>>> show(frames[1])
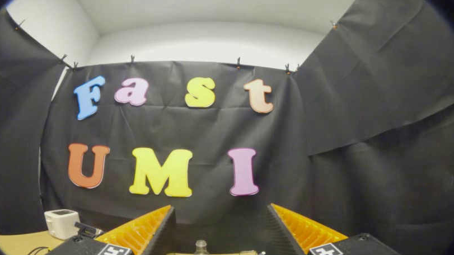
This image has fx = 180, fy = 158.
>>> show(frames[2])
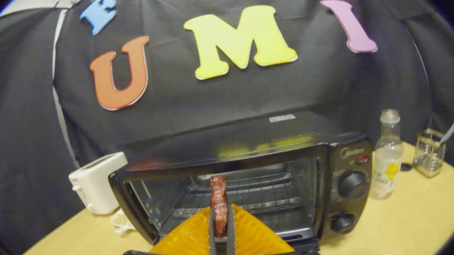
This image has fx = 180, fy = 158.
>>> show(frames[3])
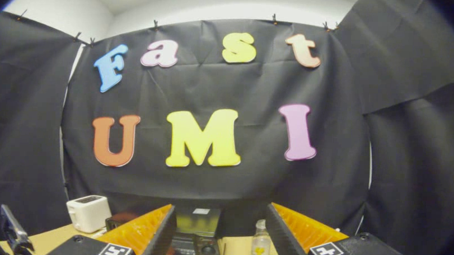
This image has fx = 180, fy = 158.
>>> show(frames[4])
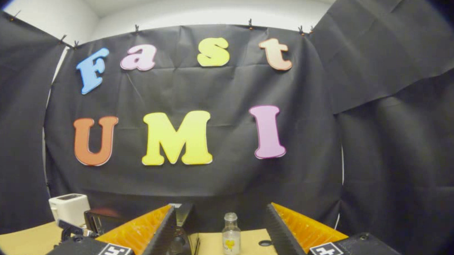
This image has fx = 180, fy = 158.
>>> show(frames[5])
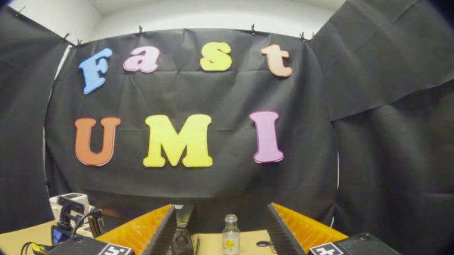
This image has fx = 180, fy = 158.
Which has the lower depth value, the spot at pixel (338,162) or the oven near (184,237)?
the oven near (184,237)
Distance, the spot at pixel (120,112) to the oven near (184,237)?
0.81 meters
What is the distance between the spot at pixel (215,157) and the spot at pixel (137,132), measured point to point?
0.44 meters
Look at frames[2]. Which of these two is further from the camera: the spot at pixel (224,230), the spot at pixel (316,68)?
the spot at pixel (316,68)
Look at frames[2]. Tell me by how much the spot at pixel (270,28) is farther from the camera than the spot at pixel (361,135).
0.38 meters
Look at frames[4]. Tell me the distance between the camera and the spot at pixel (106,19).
1.61 meters
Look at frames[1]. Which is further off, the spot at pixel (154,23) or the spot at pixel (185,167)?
the spot at pixel (154,23)
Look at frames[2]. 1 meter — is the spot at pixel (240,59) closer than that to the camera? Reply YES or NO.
YES
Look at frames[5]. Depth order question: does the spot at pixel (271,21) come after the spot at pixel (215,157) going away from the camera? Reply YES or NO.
YES
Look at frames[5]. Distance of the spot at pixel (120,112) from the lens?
0.88 meters
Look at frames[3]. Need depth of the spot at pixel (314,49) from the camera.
1.00 meters
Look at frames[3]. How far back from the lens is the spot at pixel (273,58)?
0.99 meters
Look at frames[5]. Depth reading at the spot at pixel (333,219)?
0.80 meters
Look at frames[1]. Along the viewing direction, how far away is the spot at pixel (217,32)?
2.07 meters
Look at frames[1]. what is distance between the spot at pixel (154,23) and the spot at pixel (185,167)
2.41 meters
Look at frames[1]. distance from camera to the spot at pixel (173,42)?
1.88 meters
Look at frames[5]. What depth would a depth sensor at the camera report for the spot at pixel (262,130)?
0.97 meters
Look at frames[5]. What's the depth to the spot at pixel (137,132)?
0.87 meters
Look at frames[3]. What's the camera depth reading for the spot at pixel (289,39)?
1.02 meters
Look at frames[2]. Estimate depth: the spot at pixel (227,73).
0.57 meters
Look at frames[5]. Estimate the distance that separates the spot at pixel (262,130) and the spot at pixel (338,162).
0.52 meters
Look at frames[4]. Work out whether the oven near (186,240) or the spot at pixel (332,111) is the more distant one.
the spot at pixel (332,111)
